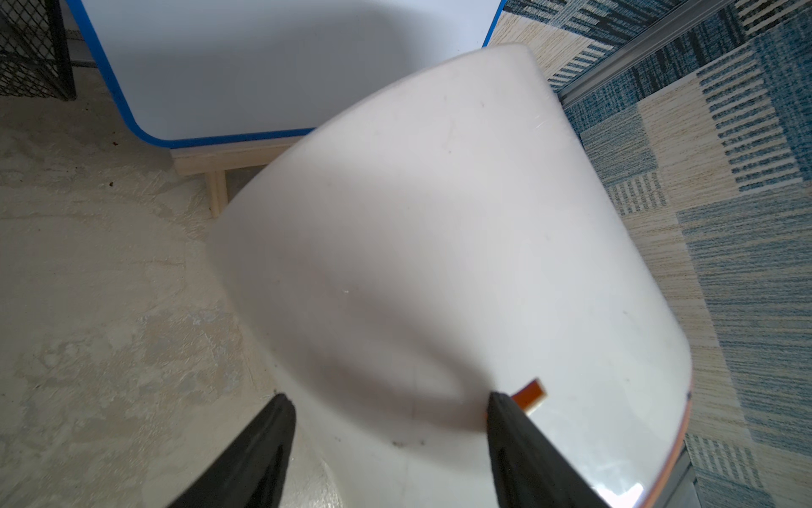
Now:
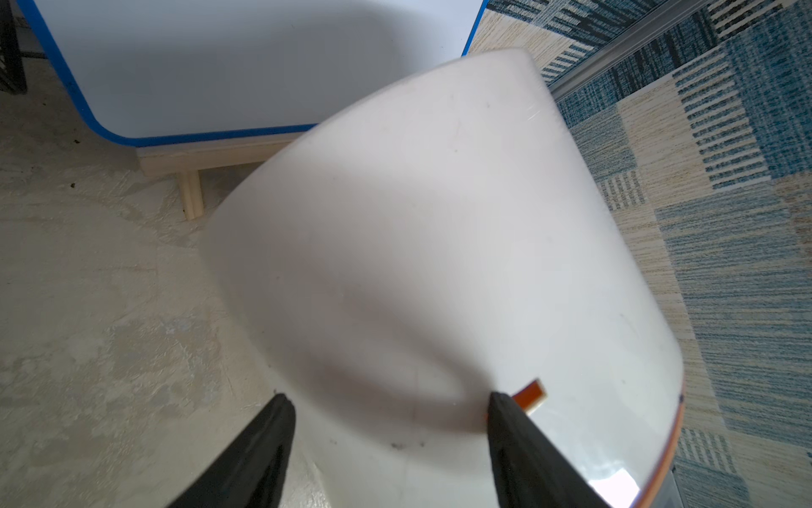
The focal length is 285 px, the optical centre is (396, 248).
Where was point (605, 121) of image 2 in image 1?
[625, 121]
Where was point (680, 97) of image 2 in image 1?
[705, 96]
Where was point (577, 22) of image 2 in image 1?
[596, 21]
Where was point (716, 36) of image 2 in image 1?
[743, 33]
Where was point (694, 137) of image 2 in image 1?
[720, 138]
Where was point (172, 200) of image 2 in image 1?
[200, 198]
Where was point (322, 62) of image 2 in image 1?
[343, 66]
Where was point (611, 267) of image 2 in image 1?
[624, 265]
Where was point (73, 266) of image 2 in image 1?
[111, 258]
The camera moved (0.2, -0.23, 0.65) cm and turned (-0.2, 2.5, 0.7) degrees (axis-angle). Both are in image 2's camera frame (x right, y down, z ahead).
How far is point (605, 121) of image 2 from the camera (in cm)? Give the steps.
Match in image 1: (625, 121)
Lens distortion: small, but non-square pixels can throw off triangulation
Depth by eye ≈ 58.8 cm
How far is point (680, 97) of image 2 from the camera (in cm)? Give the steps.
Match in image 1: (705, 96)
Lens distortion: small, but non-square pixels can throw off triangulation
Depth by eye ≈ 49.2 cm
